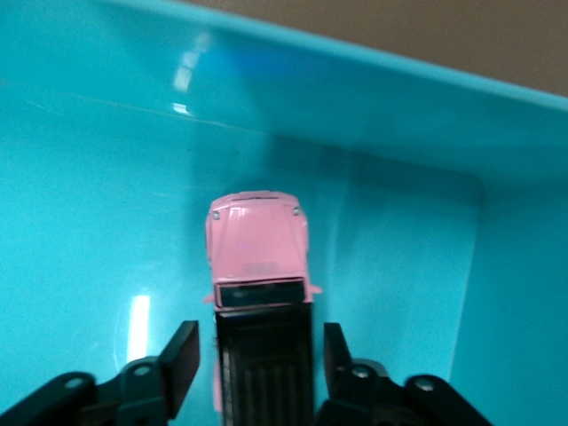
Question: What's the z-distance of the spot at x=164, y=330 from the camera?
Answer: Looks like 0.193m.

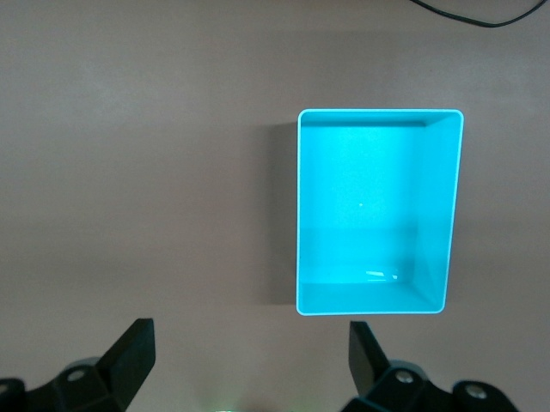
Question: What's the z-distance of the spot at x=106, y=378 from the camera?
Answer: Looks like 0.113m.

